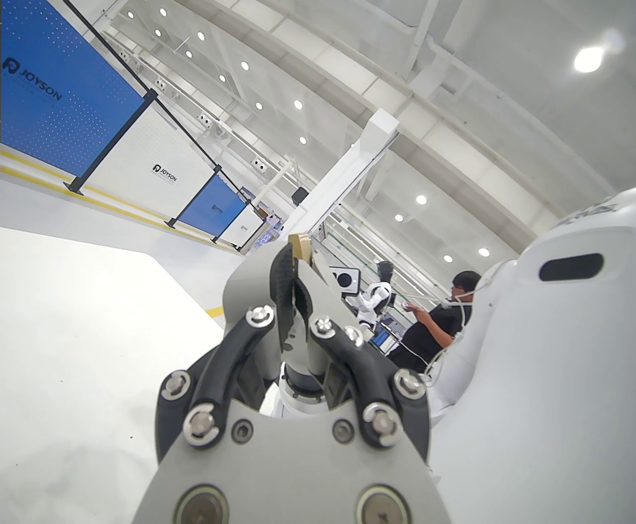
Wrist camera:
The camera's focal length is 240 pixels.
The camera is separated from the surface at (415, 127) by 4.1 meters.
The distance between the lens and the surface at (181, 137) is 2.6 meters.
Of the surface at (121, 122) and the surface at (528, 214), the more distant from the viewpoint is the surface at (528, 214).
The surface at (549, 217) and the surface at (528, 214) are 0.4 meters apart.
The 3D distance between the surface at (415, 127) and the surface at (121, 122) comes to 4.3 meters.
